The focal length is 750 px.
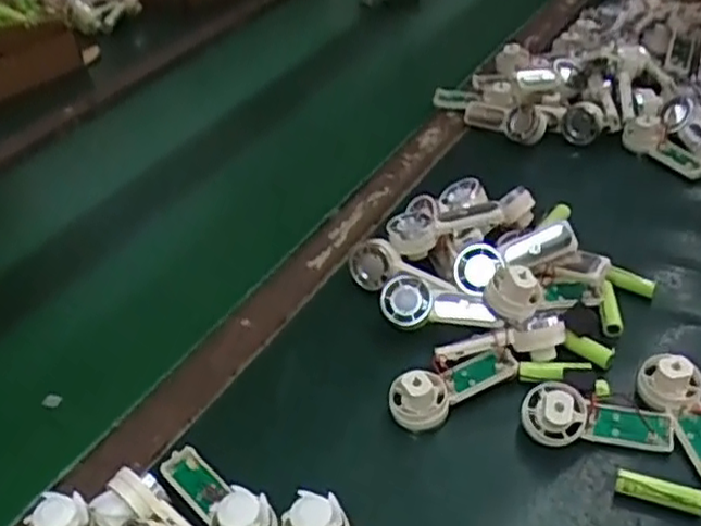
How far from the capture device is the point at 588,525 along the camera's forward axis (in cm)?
44.1

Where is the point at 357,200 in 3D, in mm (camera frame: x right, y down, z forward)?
(6, -60, 711)

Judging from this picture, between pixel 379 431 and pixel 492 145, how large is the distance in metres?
0.377

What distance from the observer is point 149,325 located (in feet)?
3.378

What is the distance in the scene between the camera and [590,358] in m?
0.530

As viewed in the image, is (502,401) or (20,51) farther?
(20,51)

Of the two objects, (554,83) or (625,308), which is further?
(554,83)

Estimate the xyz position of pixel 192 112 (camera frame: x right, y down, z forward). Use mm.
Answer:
(-321, -306, 1518)

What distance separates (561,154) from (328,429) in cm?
37.6

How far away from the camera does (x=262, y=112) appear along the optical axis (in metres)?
1.442

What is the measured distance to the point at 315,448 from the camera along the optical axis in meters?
0.506

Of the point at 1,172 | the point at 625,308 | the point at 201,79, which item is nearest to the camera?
the point at 625,308

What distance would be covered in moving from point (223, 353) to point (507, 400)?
0.216 metres

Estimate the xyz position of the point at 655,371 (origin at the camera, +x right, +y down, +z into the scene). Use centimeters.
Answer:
(20.2, 7.2, 49.4)

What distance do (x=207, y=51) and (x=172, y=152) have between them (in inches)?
12.28

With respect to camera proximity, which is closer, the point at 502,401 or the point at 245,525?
the point at 245,525

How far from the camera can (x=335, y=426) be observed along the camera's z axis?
518 mm

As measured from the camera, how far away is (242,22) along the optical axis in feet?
4.162

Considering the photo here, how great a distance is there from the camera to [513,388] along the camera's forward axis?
51.8cm

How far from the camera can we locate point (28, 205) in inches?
35.95

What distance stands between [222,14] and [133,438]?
0.947 meters

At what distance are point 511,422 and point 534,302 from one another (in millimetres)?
89

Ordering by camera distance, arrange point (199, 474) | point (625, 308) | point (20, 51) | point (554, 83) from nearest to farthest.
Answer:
point (199, 474)
point (625, 308)
point (554, 83)
point (20, 51)
